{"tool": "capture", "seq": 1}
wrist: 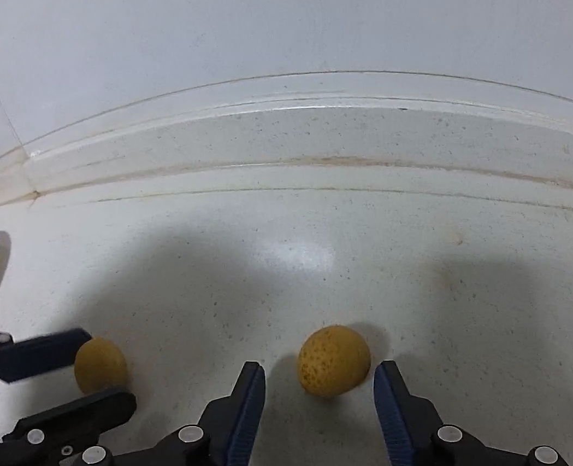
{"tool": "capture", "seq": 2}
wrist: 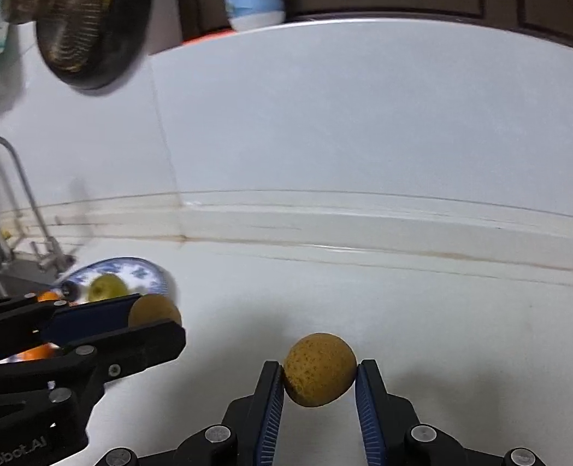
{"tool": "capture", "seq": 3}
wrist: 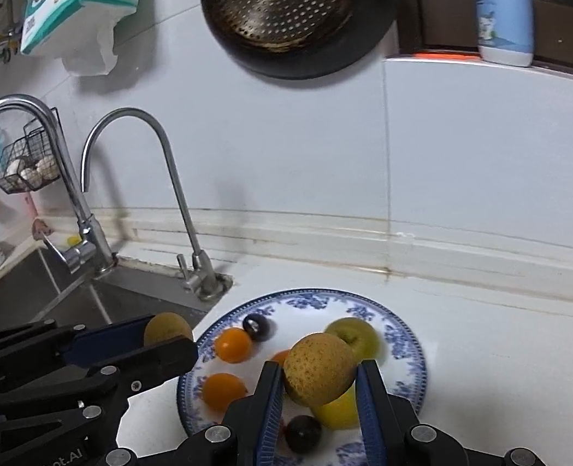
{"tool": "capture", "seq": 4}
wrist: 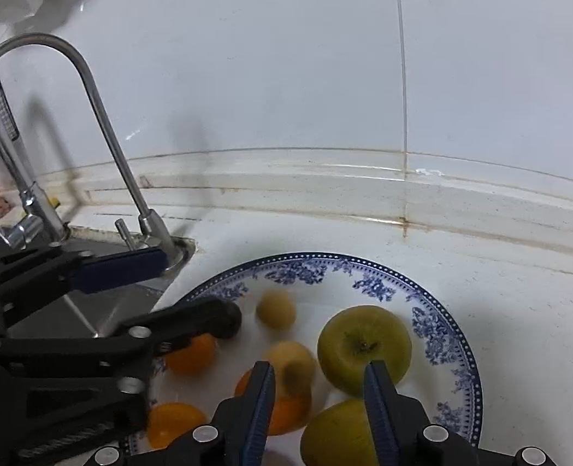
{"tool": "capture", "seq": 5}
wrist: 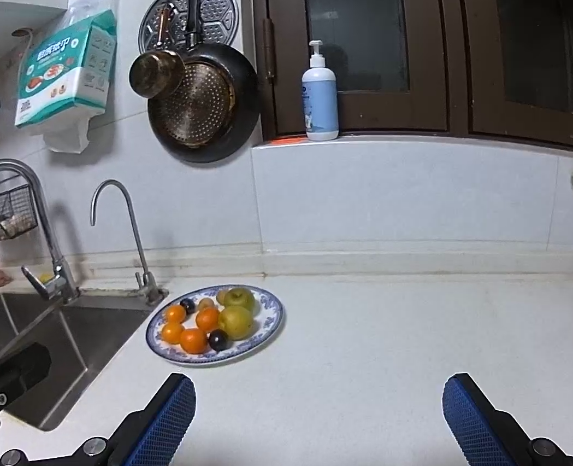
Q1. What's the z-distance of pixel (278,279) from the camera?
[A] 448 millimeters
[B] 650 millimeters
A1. [B]

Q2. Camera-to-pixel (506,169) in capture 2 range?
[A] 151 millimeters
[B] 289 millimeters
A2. [B]

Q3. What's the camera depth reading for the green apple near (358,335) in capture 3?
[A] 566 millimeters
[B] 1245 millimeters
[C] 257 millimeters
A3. [C]

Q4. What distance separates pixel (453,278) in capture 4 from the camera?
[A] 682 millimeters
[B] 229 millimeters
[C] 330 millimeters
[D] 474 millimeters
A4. [B]

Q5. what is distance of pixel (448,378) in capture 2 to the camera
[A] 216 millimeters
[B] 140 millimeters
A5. [A]

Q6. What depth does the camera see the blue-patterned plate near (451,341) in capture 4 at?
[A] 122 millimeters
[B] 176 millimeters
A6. [B]

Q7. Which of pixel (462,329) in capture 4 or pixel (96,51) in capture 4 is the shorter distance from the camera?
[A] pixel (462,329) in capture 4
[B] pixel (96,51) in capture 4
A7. [A]

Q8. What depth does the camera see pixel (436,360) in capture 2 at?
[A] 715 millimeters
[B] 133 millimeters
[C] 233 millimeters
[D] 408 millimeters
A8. [C]

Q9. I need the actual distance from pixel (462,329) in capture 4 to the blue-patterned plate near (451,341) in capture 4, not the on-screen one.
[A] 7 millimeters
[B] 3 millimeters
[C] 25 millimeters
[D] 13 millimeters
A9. [C]

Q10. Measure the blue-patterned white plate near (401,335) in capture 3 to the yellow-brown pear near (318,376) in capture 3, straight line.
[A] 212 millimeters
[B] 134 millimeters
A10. [A]

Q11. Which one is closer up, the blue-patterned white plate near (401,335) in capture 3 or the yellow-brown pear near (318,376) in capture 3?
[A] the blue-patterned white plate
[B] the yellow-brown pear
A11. [B]

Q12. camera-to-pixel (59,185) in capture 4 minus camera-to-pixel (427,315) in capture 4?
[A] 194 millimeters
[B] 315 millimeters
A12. [B]

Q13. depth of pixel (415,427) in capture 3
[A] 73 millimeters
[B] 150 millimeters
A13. [A]

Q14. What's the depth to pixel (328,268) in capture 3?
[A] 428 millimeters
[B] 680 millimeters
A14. [A]

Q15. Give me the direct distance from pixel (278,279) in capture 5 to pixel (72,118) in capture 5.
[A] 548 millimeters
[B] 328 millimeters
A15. [A]

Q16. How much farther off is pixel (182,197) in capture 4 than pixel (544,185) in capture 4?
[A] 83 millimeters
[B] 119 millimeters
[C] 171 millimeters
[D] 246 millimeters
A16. [C]

